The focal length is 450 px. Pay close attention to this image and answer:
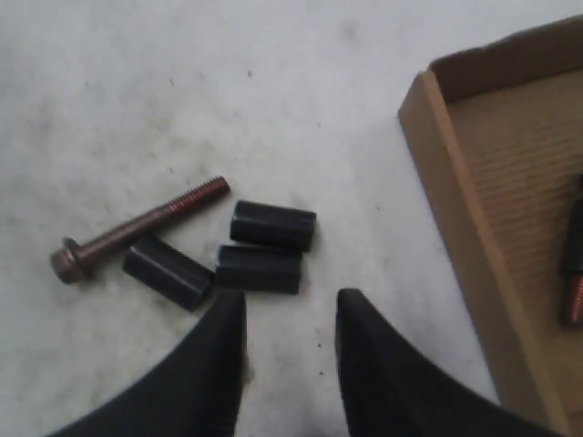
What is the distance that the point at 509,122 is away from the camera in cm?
22.8

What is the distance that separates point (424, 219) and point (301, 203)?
0.060 m

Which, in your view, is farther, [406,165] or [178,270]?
[406,165]

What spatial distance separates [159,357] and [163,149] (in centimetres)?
9.7

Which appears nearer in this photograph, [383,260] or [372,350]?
[372,350]

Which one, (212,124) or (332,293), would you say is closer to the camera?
(332,293)

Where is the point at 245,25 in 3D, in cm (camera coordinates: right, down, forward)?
(-2.5, -9.4, 24.5)

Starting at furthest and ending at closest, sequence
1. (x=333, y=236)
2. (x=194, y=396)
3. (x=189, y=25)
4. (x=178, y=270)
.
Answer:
(x=189, y=25) → (x=333, y=236) → (x=178, y=270) → (x=194, y=396)

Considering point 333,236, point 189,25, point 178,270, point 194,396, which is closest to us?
point 194,396

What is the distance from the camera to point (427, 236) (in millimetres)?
213

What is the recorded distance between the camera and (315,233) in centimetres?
21.2

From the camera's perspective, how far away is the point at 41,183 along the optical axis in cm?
21.6

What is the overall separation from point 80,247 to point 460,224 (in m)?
0.162

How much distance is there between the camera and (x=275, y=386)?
19.2 centimetres

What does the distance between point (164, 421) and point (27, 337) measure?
166mm

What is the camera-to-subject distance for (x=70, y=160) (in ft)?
0.721

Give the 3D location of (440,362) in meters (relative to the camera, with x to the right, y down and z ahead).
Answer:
(0.065, 0.072, 0.198)

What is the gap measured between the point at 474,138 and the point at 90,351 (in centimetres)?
20.4

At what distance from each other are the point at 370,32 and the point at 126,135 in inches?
5.51

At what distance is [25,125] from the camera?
22.5 centimetres

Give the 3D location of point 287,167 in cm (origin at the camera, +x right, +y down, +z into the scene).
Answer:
(-0.2, -1.5, 22.1)

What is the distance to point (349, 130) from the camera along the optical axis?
22.8 cm

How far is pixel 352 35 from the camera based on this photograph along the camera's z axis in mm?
244
